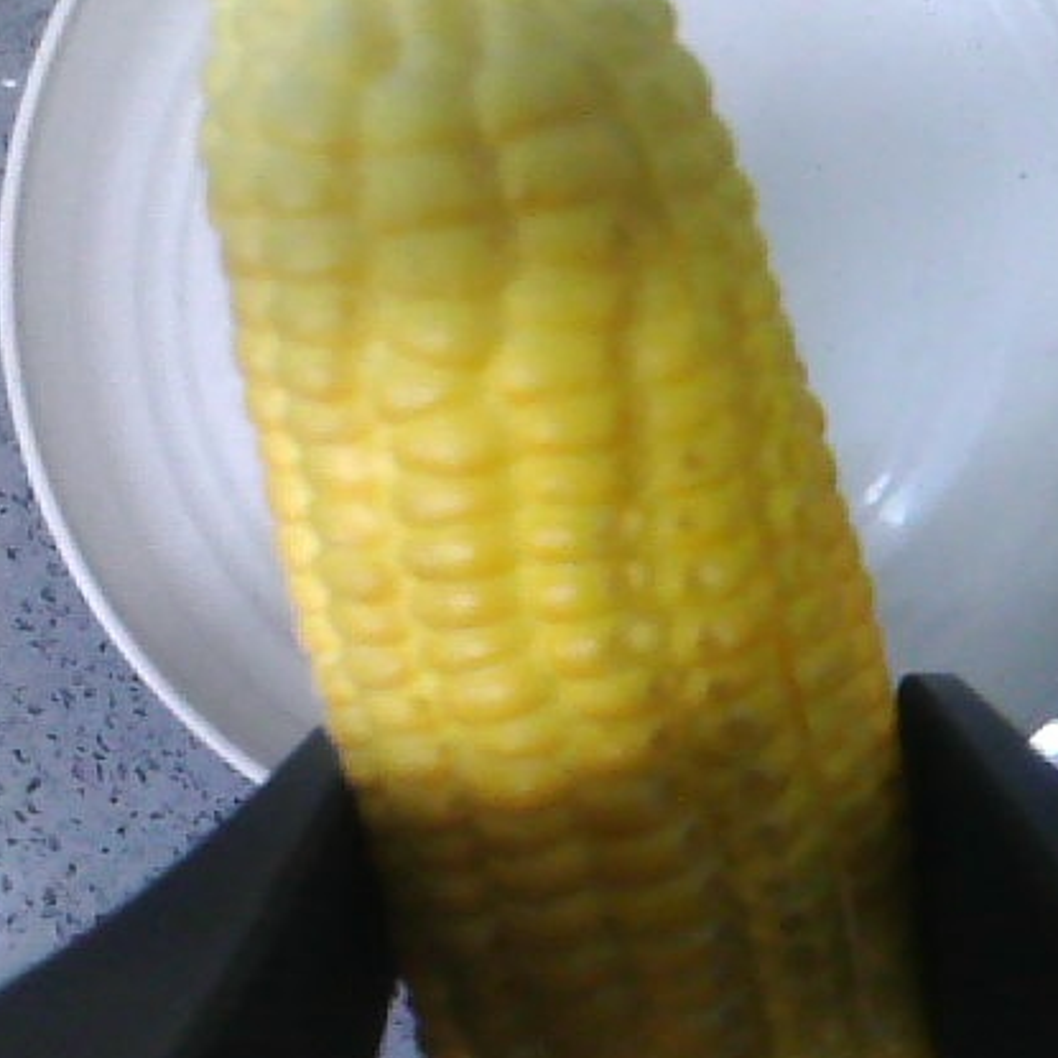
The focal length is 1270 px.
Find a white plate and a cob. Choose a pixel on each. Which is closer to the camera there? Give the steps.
White plate: pixel (980, 90), depth ~ 20.8 cm
Cob: pixel (590, 633), depth ~ 8.6 cm
Comparison: 8.6 < 20.8
Closer: cob
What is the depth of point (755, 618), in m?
0.091
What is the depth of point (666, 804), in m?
0.090
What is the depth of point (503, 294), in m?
0.081
